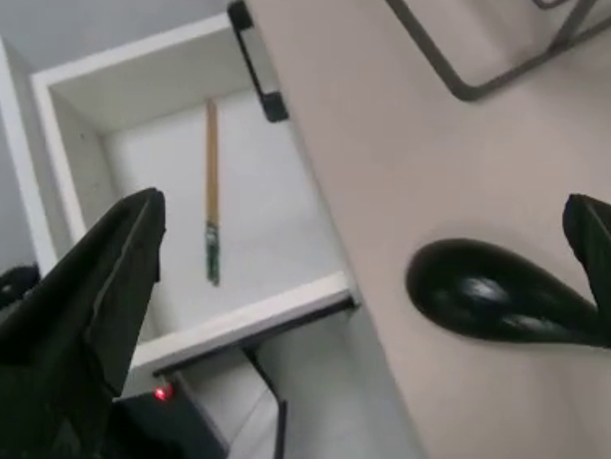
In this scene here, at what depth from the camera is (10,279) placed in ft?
2.852

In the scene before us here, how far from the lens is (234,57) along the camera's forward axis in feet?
2.066

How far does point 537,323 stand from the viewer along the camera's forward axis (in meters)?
0.210

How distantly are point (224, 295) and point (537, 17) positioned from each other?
1.607 ft

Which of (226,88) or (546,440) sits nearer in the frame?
(546,440)

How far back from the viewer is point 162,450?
786 millimetres

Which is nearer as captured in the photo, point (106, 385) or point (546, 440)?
point (106, 385)

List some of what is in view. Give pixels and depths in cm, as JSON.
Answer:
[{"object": "single chopstick", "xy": [211, 188], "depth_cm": 68.4}, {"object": "white drawer", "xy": [25, 124], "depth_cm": 53.0}, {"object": "black spoon", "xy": [490, 294], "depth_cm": 21.3}]

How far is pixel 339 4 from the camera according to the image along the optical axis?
266 millimetres

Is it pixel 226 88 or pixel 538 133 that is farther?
pixel 226 88

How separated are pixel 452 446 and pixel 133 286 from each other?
0.558 feet

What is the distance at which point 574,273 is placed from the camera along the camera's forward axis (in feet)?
0.793

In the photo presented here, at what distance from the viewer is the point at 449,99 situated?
0.257 m

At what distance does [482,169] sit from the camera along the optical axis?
249 millimetres

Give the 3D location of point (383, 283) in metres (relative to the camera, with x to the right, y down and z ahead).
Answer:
(0.035, 0.024, 0.238)

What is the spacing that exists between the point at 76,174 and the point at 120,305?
519 mm

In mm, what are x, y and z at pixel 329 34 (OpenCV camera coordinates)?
(12, -98, 263)

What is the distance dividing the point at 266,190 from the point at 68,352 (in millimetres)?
604
